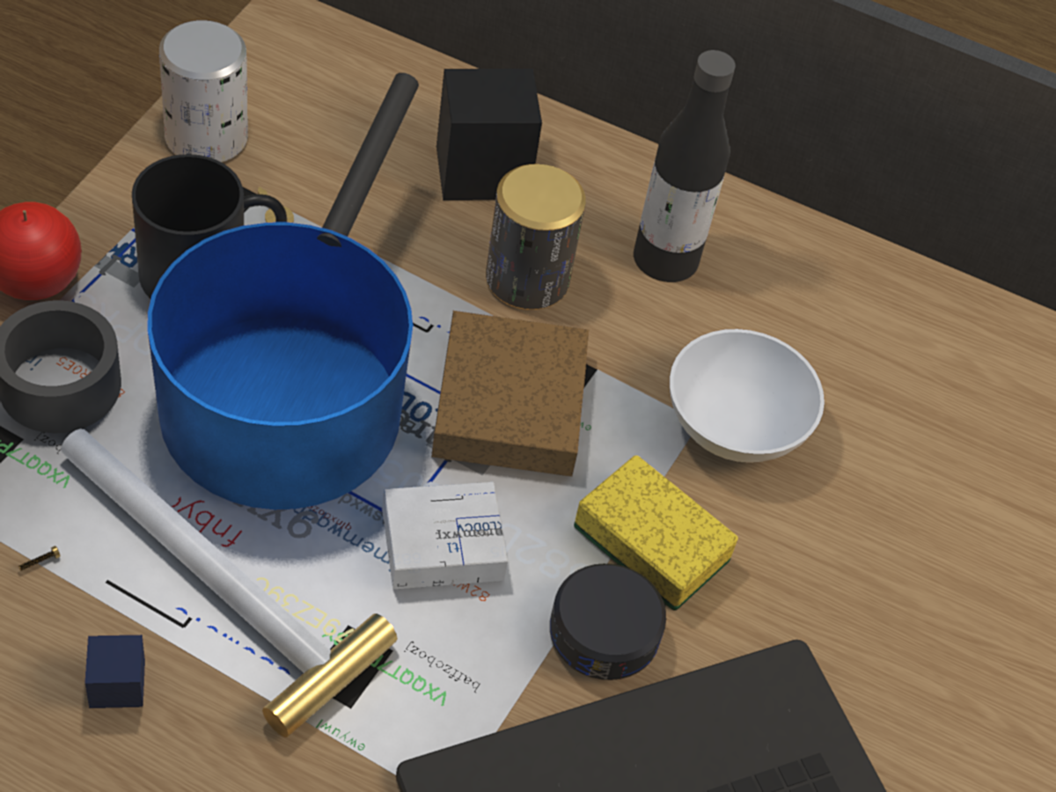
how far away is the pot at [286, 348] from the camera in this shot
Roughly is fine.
1.5 m.
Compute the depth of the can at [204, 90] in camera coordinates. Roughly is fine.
1.5 m.
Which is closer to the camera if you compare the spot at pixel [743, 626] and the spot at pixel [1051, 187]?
The spot at pixel [743, 626].
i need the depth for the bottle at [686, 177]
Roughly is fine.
1.5 m.
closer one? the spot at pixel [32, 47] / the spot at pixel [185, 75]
The spot at pixel [185, 75].
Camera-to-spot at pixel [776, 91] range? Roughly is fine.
1.7 m.
